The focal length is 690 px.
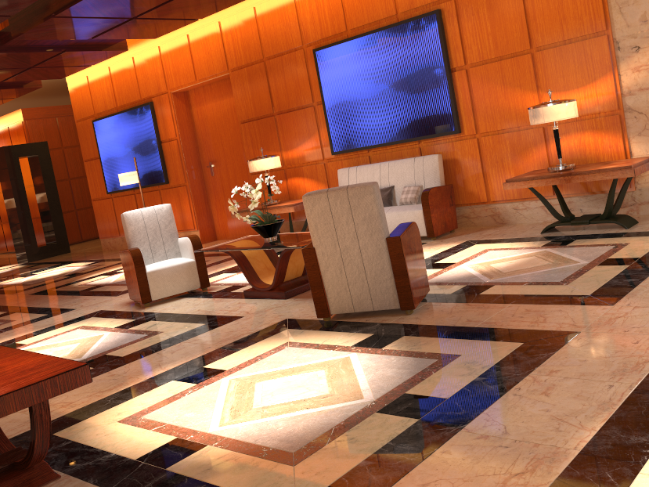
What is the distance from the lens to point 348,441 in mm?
3008

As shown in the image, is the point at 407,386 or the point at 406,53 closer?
the point at 407,386

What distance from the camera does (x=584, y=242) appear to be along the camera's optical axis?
626cm

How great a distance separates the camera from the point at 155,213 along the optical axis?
7.43m

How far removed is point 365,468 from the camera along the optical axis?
2.74m

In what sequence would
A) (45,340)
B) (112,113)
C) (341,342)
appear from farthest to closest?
(112,113), (45,340), (341,342)

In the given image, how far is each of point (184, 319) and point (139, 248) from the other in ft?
5.17

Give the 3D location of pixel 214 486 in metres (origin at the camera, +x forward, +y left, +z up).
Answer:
(2.82, 0.44, -0.97)

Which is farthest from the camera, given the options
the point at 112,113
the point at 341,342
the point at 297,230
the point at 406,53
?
the point at 112,113

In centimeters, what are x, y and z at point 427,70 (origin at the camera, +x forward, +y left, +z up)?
(818, -123, 205)

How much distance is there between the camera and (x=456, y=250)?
6.98m

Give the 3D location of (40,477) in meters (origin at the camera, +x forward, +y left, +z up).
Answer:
(3.18, 1.29, -1.06)

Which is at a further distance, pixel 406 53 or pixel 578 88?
pixel 406 53

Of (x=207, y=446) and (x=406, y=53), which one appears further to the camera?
(x=406, y=53)

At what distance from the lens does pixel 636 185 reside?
23.1 feet

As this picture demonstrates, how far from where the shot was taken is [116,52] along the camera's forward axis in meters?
10.5

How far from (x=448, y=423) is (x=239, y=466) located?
90 cm

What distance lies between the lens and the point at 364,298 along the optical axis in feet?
16.2

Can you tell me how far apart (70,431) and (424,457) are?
203 centimetres

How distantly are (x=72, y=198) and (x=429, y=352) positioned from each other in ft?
49.9

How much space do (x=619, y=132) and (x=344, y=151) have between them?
3529mm

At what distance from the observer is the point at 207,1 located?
27.4 ft

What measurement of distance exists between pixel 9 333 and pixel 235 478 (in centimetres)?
494
